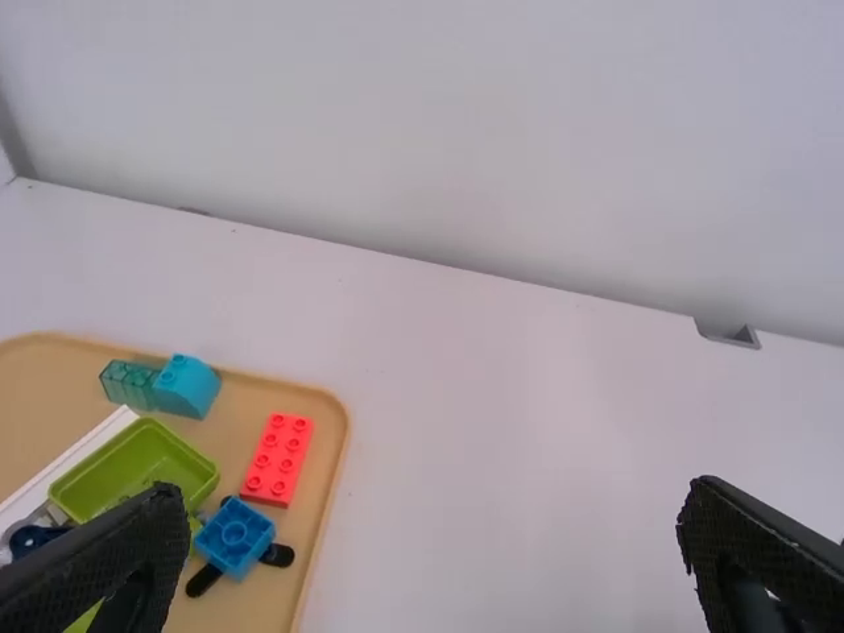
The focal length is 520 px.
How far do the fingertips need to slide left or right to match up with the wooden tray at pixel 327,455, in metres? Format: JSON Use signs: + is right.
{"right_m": -0.075}
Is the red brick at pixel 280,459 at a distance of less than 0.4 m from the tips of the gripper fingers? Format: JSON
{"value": true}
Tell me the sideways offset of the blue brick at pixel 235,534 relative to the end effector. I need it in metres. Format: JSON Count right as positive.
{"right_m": -0.114}
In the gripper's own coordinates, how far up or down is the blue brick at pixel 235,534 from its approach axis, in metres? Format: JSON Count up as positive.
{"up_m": -0.166}
